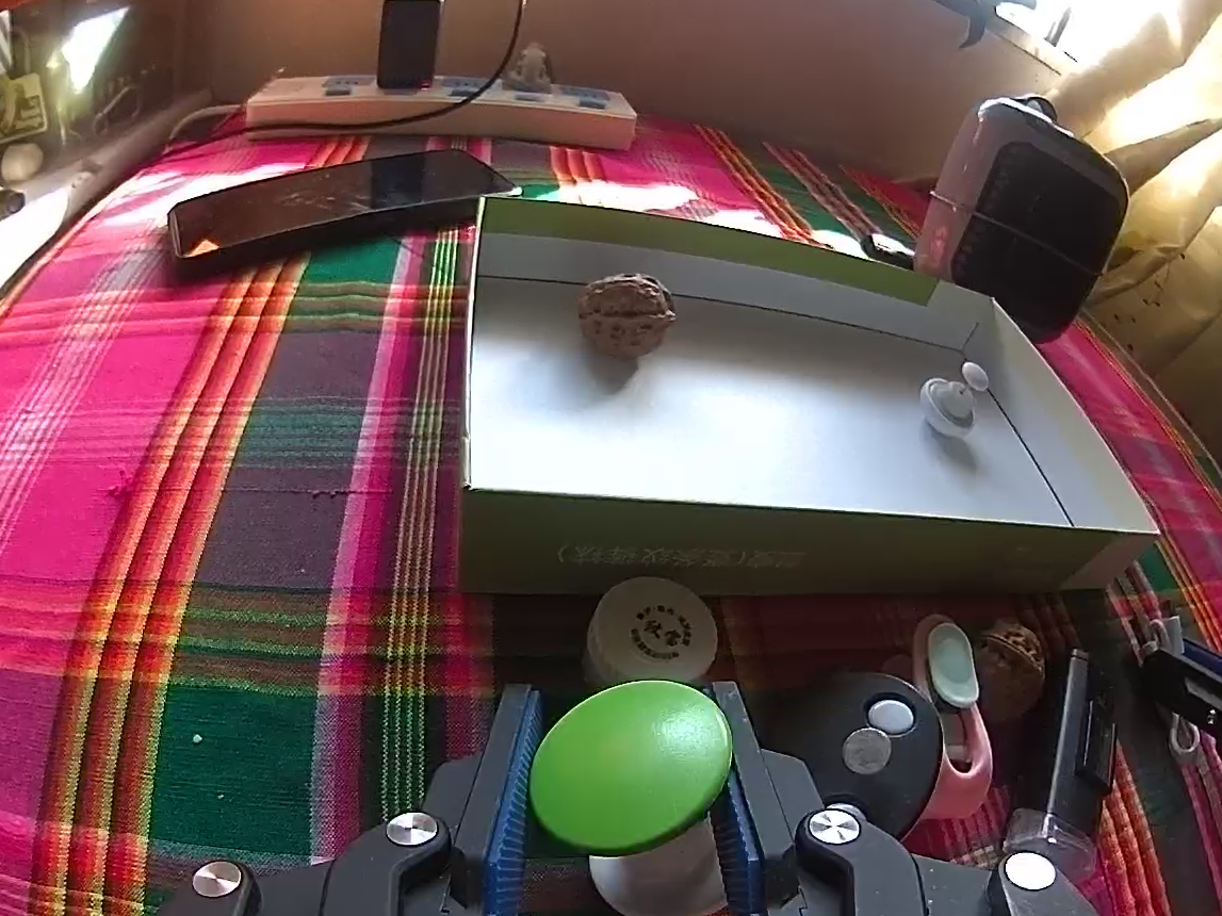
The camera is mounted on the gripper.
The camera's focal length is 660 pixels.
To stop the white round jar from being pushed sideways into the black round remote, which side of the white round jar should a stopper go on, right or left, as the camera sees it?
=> Right
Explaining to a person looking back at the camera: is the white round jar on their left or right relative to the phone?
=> Left
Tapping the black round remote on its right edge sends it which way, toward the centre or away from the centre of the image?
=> Toward the centre
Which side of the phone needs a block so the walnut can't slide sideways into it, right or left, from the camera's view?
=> Right
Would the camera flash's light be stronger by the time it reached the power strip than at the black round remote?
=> No
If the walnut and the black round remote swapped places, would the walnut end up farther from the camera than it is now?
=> No
